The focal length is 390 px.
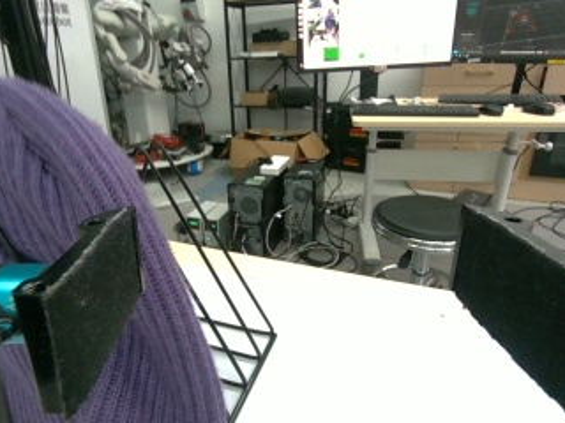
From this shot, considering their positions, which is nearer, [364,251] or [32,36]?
[32,36]

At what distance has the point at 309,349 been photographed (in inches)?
13.30

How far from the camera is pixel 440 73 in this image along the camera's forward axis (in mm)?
2277

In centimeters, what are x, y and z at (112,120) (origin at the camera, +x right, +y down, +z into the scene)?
(-128.2, -68.4, 279.5)

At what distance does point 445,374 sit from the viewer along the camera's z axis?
0.32 metres

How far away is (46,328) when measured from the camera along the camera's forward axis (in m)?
0.06

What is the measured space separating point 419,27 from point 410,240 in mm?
944

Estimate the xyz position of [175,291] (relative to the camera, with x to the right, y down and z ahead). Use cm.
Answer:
(-4.6, 3.5, 16.3)

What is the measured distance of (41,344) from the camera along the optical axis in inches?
2.41

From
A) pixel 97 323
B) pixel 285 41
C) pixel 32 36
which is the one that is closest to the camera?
pixel 97 323

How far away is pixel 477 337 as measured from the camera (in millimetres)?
354

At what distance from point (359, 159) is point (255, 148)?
30.30 inches

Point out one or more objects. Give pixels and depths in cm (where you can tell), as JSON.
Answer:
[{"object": "black wire stand", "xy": [223, 298]}, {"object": "hat", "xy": [15, 212], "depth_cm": 17.6}]

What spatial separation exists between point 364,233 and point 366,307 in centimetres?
141.9

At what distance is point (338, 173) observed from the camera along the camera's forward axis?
2.84 metres

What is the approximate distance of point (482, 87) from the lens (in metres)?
2.23

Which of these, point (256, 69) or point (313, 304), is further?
point (256, 69)

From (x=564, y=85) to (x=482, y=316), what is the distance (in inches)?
98.58
